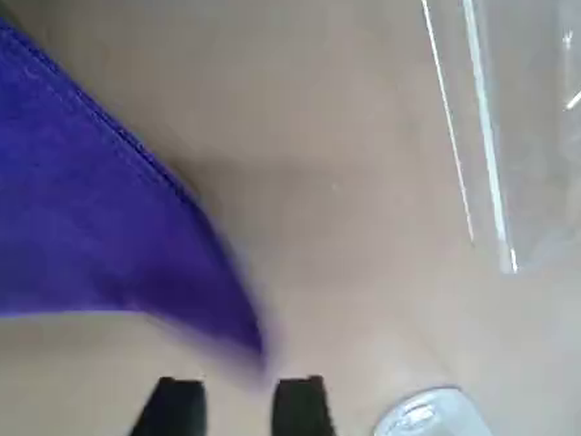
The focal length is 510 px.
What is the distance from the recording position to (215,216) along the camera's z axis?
228 mm

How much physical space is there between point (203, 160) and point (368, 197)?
8.7 centimetres

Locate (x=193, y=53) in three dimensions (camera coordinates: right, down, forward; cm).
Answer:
(-3.5, -5.8, 18.1)

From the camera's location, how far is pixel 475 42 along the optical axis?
219 mm

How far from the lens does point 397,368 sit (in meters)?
0.367

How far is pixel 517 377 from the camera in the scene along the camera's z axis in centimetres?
44.7

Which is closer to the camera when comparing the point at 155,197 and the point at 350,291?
the point at 155,197

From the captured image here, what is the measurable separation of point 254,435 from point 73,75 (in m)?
0.284

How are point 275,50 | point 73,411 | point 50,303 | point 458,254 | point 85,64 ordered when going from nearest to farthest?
point 85,64 → point 275,50 → point 50,303 → point 73,411 → point 458,254

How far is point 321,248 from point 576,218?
0.578ft

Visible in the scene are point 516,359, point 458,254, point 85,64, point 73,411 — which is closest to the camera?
point 85,64

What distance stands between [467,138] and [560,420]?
1.520 ft

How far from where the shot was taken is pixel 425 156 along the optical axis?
24.9cm

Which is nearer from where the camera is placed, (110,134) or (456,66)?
(110,134)

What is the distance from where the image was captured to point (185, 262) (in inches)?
9.22

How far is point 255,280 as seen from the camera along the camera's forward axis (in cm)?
26.2

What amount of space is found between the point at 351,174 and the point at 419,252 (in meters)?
0.080

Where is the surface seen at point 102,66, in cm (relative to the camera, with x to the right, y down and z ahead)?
(-6.4, -5.2, 17.3)

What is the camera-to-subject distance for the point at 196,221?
8.78 inches

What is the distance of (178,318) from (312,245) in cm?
7.9

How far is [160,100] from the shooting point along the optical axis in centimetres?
18.7

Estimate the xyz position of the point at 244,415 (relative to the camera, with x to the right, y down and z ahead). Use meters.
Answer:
(-0.032, 0.136, 0.340)

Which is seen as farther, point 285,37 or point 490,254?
point 490,254
